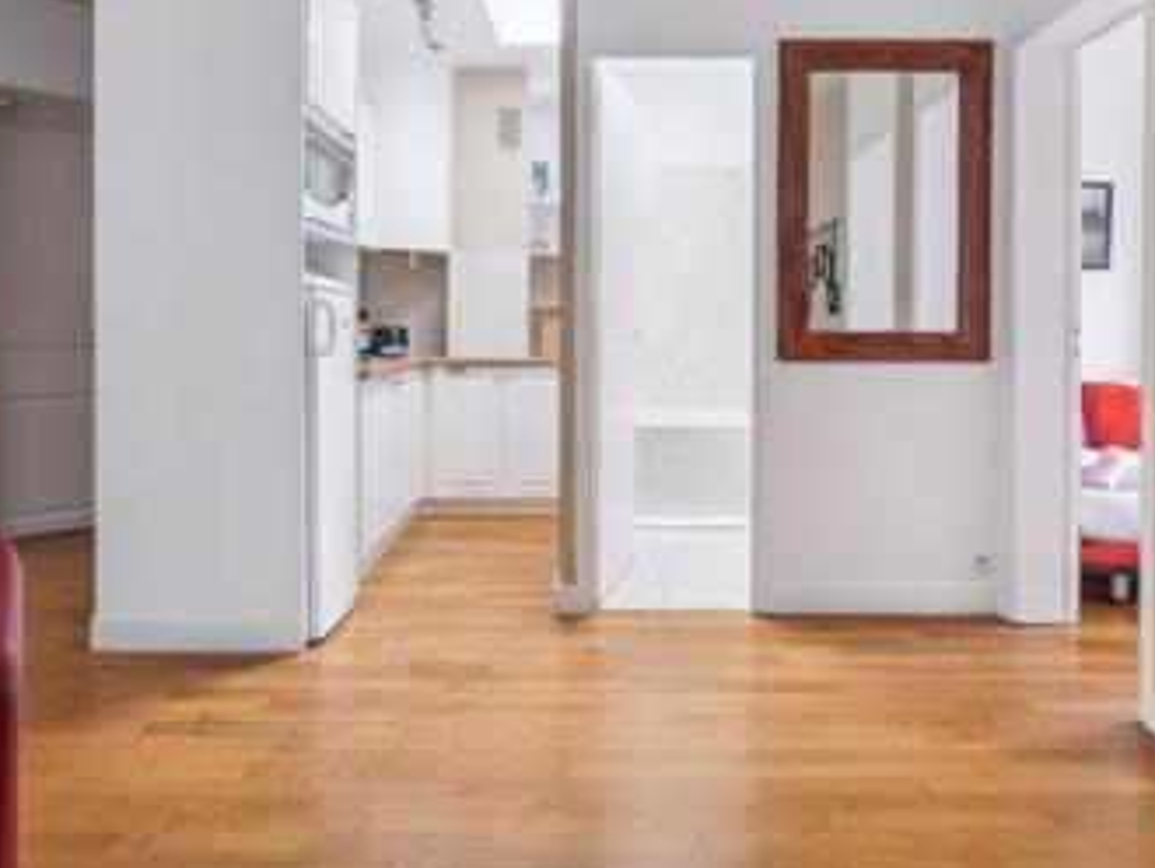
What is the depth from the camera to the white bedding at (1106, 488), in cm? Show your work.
Opposite edges: (1110, 446), (1110, 542)
Physical size parallel to the image plane ≈ 37.2 cm
Apparent size = 542 - 446 = 96 px
Focal length ≈ 1040 px
Distance from the camera = focal length × physical size / apparent size = 1040 × 37.2 / 96 = 403.0 cm
